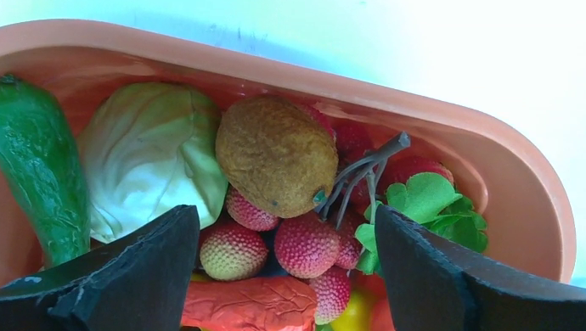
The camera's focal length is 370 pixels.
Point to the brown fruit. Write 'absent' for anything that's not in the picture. (277, 156)
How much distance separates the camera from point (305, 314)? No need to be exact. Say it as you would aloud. One hundred ninety-three millimetres
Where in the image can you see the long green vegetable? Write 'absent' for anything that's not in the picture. (35, 165)
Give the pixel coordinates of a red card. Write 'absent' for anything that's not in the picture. absent
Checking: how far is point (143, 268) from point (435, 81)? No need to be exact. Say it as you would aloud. Two hundred eighty-six millimetres
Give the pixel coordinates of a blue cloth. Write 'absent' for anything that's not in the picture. absent
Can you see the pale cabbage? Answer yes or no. Yes
